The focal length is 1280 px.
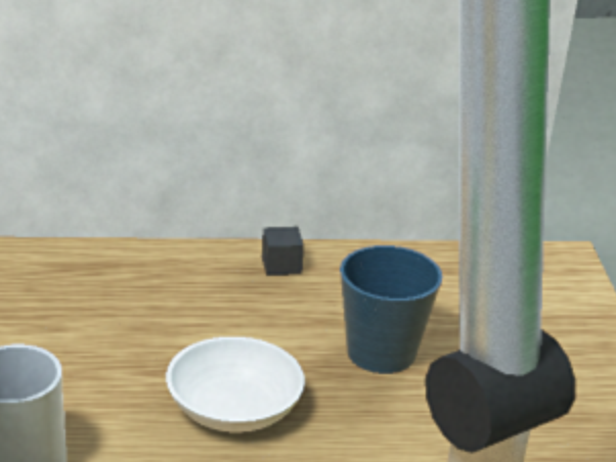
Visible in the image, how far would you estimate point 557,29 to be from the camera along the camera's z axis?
4.489 ft

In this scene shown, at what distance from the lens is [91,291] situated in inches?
44.31

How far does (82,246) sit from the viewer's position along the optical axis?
118.9 cm

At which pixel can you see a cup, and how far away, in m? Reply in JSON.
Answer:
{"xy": [379, 319], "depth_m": 1.013}

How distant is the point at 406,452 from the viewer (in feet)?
3.176

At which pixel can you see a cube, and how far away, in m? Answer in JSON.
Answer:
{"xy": [283, 250], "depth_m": 1.151}

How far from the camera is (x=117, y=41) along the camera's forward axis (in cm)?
133.2

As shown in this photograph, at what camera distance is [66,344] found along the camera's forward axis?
105.6 cm

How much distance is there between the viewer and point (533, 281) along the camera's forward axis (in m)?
0.716

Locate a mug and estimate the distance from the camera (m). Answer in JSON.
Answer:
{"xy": [9, 430], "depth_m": 0.863}

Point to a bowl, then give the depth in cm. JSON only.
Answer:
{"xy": [234, 383], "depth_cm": 102.0}

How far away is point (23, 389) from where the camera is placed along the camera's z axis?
36.44 inches
